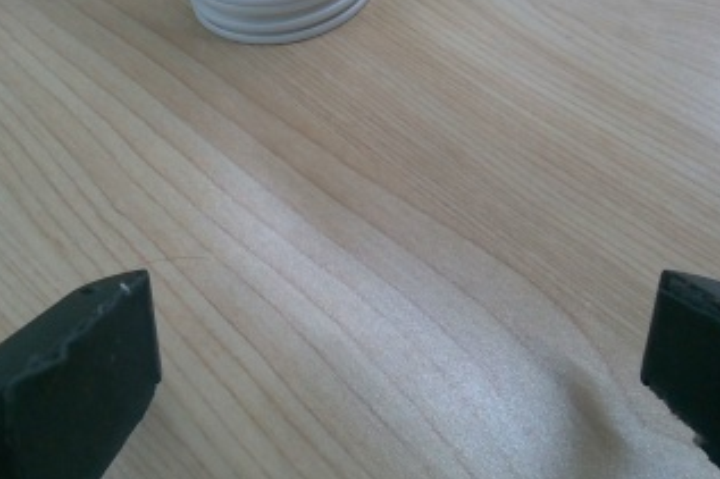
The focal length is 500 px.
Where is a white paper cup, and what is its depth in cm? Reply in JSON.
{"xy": [255, 12], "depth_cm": 17.0}
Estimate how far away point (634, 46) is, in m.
0.166
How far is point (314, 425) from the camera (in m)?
0.112
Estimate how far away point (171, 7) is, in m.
0.196
